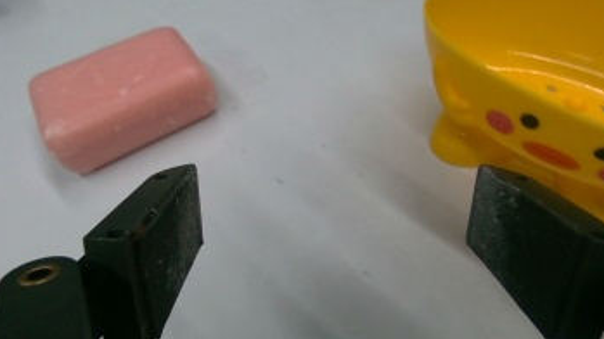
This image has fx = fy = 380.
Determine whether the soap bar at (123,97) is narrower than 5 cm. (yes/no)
no
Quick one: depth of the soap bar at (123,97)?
16.4 cm
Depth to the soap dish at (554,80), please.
15.5 cm
